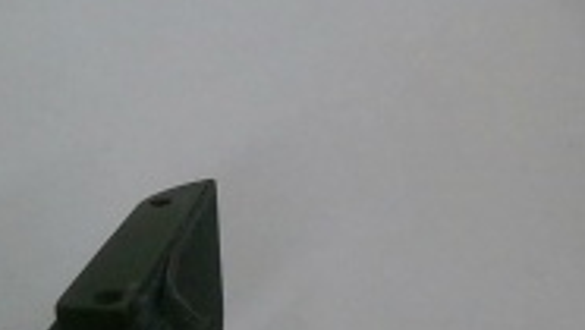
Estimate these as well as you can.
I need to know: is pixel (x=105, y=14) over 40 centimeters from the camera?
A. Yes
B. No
B
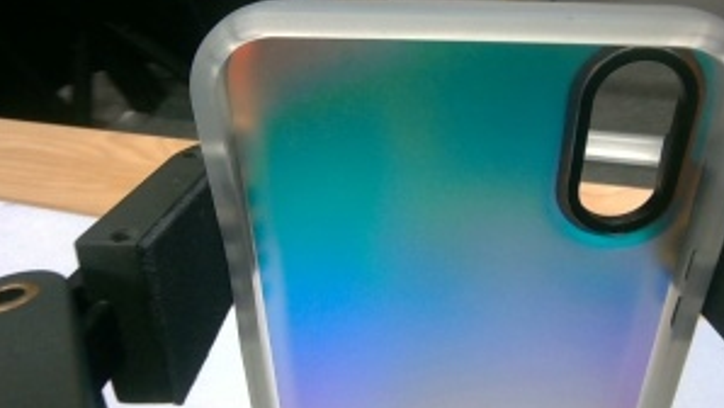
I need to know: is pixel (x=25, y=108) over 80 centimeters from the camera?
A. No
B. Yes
B
